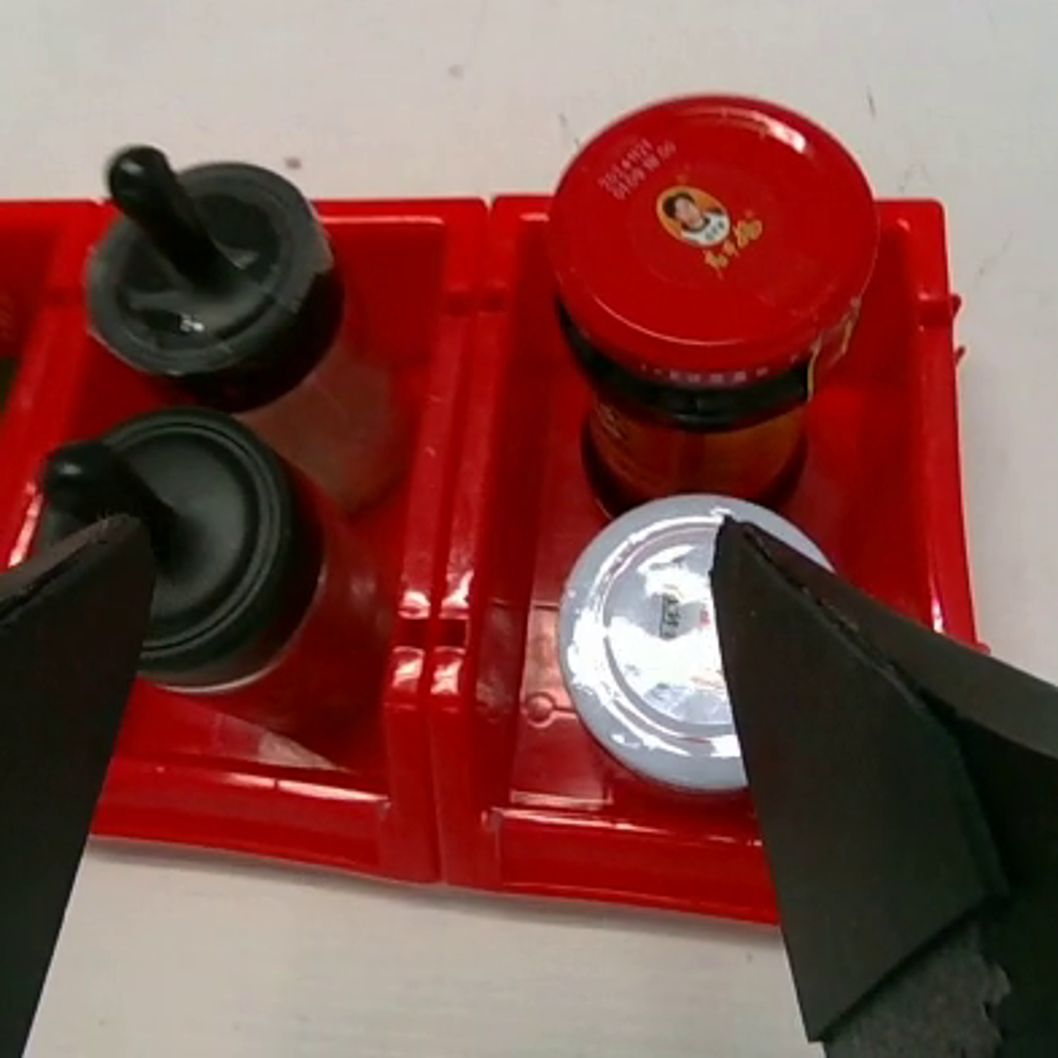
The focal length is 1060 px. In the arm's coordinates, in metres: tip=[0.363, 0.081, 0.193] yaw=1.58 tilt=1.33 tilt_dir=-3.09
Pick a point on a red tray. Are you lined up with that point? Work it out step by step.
Red tray: at (542, 817)
Spot straight below the gripper: (565, 738)
Error right in the image ≈ -0.002 m
Error up in the image ≈ -0.025 m
Image right, in the arm's axes = (cos(yaw), sin(yaw)) = (cos(1.58), sin(1.58)) = (-0.009, 1.000)
Image up, in the arm's axes = (-sin(yaw), cos(yaw)) = (-1.000, -0.009)
Move = error right * image right + error up * image up = -0.002 * (-0.009, 1.000) + (-0.025) * (-1.000, -0.009) = (0.025, -0.002) m
New position = tip + move = (0.363, 0.081) + (0.025, -0.002) = (0.388, 0.079) m
Distance to move = sqrt(0.025^2 + (-0.002)^2) = 0.025 m
Lined up (within 0.02 m)? 0.025 >= 0.02, so no
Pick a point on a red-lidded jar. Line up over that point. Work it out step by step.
Red-lidded jar: at (717, 235)
Spot straight below the gripper: (565, 738)
Error right in the image ≈ 0.048 m
Error up in the image ≈ 0.076 m
Image right, in the arm's axes = (cos(yaw), sin(yaw)) = (cos(1.58), sin(1.58)) = (-0.009, 1.000)
Image up, in the arm's axes = (-sin(yaw), cos(yaw)) = (-1.000, -0.009)
Move = error right * image right + error up * image up = 0.048 * (-0.009, 1.000) + 0.076 * (-1.000, -0.009) = (-0.076, 0.047) m
New position = tip + move = (0.363, 0.081) + (-0.076, 0.047) = (0.287, 0.128) m
Distance to move = sqrt((-0.076)^2 + 0.047^2) = 0.089 m
Lined up to begin with (within 0.02 m)? 0.089 >= 0.02, so no
